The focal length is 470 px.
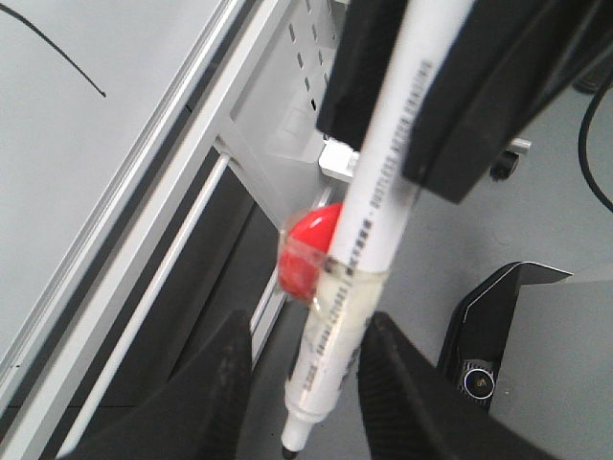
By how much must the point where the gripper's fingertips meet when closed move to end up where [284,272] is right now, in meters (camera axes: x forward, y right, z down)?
(0.019, -0.006, -0.015)

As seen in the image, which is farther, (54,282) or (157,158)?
(157,158)

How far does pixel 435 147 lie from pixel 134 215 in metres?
0.296

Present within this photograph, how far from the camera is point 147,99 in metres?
0.312

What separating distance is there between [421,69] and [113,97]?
0.243m

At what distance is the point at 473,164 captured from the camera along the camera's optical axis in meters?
0.093

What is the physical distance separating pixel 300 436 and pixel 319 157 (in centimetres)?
59.7

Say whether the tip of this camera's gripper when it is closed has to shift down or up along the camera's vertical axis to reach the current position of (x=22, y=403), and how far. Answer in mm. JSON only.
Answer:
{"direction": "down", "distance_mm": 95}

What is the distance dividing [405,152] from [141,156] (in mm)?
258

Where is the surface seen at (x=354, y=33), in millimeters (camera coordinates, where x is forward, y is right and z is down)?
(99, 10, -37)

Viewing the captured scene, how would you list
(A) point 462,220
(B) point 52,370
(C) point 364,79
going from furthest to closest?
(A) point 462,220
(B) point 52,370
(C) point 364,79

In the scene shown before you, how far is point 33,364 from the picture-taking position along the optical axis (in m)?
0.309

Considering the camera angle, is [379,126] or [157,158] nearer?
[379,126]

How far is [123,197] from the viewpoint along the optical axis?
0.312 metres

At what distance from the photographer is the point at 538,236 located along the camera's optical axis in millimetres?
949

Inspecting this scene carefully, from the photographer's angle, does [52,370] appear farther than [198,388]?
Yes

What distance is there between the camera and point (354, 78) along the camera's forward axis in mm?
101

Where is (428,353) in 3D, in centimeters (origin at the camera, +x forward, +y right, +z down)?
(91.2, 23.4, 27.3)

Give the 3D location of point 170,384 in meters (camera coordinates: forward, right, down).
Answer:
(0.080, -0.023, 0.029)

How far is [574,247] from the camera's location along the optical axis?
3.051 ft

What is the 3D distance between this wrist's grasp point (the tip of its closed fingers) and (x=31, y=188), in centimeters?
21.1

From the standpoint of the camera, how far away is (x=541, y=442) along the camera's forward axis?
1.752 feet

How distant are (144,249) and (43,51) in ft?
0.517

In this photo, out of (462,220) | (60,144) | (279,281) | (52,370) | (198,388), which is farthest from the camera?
(462,220)

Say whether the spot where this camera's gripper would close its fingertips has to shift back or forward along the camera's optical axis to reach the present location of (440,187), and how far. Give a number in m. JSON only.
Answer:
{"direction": "back", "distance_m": 0.020}

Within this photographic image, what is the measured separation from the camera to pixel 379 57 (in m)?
0.099
